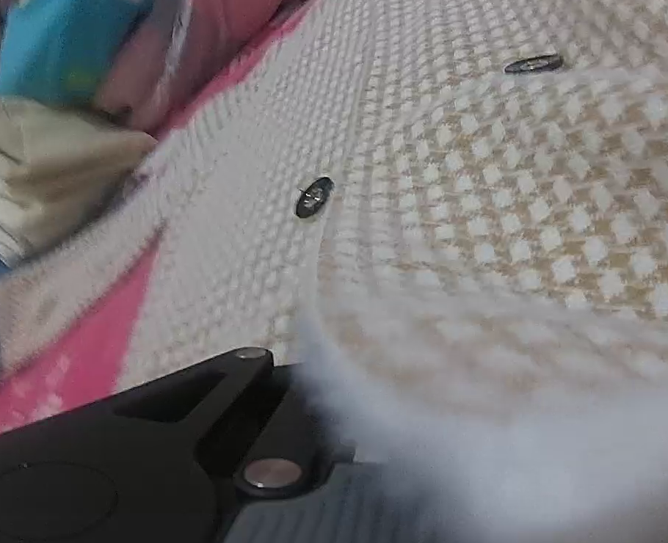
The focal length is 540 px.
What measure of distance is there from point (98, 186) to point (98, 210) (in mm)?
39

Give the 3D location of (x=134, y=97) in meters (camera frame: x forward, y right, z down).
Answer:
(0.760, -0.309, -0.248)

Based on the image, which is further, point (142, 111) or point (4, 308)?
point (142, 111)

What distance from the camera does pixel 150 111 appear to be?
772 millimetres

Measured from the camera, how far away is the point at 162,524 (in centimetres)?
5.5

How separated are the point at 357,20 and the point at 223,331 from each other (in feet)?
0.949

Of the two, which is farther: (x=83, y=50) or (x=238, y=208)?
(x=83, y=50)

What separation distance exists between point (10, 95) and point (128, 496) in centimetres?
87.8

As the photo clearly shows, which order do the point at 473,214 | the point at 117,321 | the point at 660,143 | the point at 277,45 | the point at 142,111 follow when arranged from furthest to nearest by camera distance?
the point at 142,111, the point at 277,45, the point at 117,321, the point at 473,214, the point at 660,143

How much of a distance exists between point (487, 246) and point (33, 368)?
609 mm

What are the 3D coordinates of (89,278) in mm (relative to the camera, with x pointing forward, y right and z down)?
(555, -266, 16)

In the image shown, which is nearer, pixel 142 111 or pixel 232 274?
pixel 232 274

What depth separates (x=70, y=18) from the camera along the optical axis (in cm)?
63.1

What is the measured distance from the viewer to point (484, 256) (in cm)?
15.6

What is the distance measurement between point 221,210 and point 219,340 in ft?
0.437

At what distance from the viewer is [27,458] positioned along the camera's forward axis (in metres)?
0.061

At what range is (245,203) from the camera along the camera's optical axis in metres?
0.370

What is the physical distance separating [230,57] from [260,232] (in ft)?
1.573

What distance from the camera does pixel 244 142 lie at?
1.445 feet

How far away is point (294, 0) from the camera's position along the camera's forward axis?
0.679m

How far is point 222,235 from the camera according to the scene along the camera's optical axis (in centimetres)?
36.3

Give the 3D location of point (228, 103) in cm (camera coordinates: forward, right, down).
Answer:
(54.1, -11.3, -16.8)

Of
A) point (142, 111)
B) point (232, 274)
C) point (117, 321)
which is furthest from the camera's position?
point (142, 111)
